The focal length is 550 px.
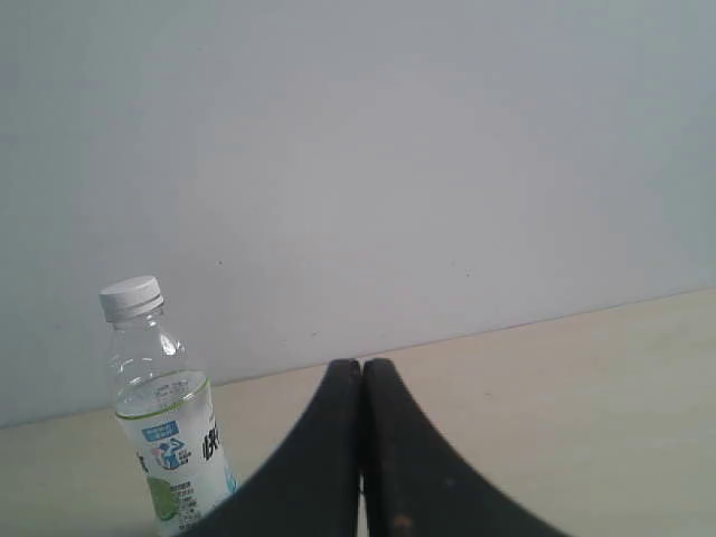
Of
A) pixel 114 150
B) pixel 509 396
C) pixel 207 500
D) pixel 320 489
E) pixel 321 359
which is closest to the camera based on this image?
pixel 320 489

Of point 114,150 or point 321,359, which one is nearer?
point 114,150

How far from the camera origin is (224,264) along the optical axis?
670 millimetres

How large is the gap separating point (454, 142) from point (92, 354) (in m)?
0.520

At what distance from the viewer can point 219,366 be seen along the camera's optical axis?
71.1 centimetres

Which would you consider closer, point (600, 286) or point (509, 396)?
point (509, 396)

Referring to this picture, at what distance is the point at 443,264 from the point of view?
2.203ft

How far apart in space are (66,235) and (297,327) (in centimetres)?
29.4

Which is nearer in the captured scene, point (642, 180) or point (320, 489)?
point (320, 489)

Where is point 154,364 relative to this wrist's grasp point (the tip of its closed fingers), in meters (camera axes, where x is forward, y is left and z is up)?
(0.277, 0.146, -0.051)

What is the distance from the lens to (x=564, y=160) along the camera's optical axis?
2.082 ft

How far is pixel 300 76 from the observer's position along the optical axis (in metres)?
0.605

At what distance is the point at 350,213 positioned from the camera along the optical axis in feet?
2.137

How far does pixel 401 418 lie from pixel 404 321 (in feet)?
2.000

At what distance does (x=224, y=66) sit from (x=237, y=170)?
0.113m

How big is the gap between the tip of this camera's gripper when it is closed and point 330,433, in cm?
3.5

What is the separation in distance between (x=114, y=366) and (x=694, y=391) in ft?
1.623

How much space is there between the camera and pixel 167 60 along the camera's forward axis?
1.969ft

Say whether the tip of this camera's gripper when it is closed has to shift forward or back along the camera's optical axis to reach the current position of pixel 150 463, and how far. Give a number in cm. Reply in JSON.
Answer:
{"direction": "forward", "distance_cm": 27.9}

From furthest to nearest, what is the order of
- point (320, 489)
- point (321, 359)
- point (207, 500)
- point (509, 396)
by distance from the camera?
1. point (321, 359)
2. point (509, 396)
3. point (207, 500)
4. point (320, 489)

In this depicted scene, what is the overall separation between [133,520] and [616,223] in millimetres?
602

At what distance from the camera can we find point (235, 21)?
1.931 feet

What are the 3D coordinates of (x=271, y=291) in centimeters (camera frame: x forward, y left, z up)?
(68.1, 10.6, -5.6)

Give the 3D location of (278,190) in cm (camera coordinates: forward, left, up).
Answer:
(64.3, 9.2, 6.5)

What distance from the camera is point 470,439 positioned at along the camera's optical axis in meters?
0.515

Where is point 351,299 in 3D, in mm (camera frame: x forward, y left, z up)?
(684, 7, -66)

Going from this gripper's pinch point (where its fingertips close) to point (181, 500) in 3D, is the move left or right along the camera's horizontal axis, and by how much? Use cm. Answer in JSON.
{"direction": "left", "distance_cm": 13.0}
